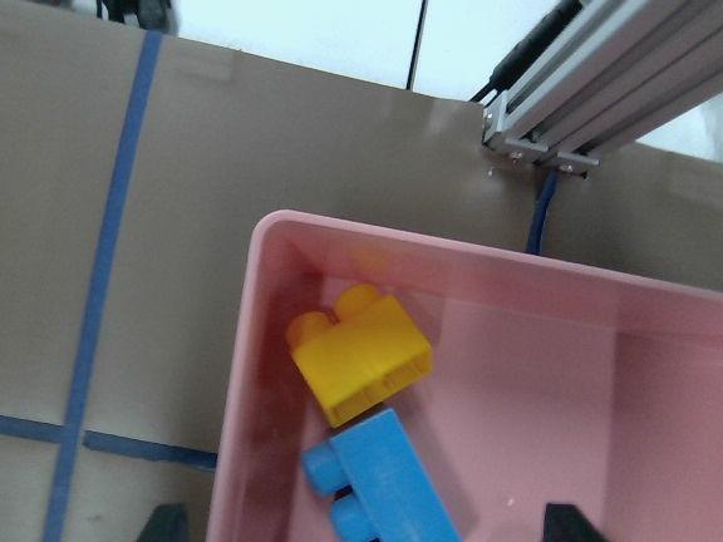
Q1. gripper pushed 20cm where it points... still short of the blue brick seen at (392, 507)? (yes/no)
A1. No.

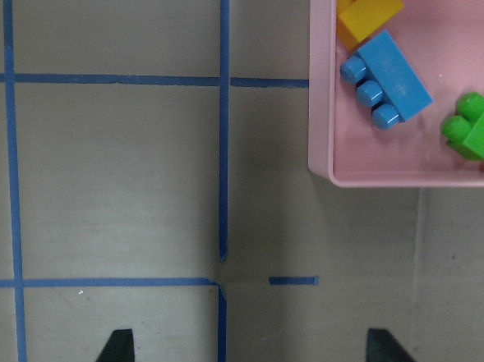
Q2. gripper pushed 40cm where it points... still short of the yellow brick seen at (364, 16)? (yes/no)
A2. No.

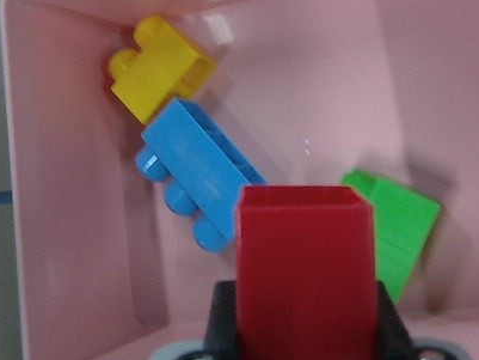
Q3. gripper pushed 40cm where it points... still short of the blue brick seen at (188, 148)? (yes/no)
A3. No.

